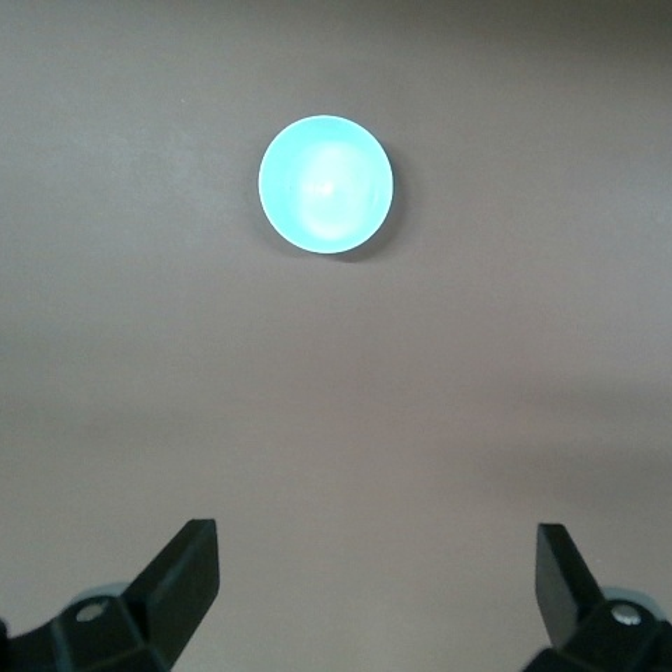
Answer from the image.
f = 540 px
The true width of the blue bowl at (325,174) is 12.1 cm.
